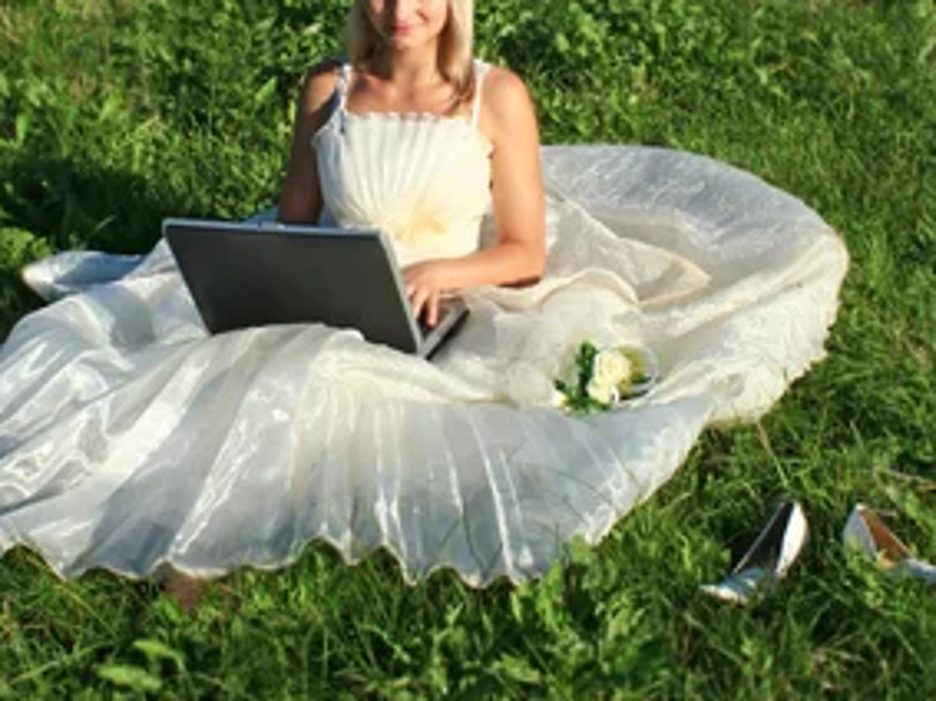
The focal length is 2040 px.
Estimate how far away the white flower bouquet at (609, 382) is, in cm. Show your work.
Edges: (555, 382), (652, 381)
Real size parallel to the image plane ≈ 21.0 cm
Size in the image = √((652 - 555)² + (382 - 381)²) = 97 px
Distance from the camera = focal length · real size / size in the image = 2040 · 21.0 / 97 = 441.6 cm
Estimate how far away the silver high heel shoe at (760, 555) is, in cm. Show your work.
Edges: (801, 503), (710, 600)
Real size parallel to the image plane ≈ 26.0 cm
Size in the image = √((801 - 710)² + (600 - 503)²) = 133 px
Distance from the camera = focal length · real size / size in the image = 2040 · 26.0 / 133 = 398.8 cm
